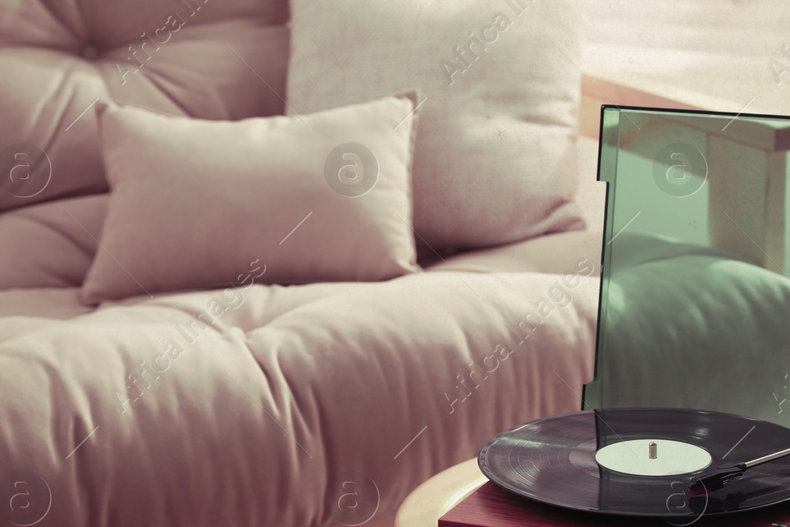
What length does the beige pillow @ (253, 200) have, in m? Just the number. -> 0.39
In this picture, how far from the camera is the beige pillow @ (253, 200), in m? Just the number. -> 2.39
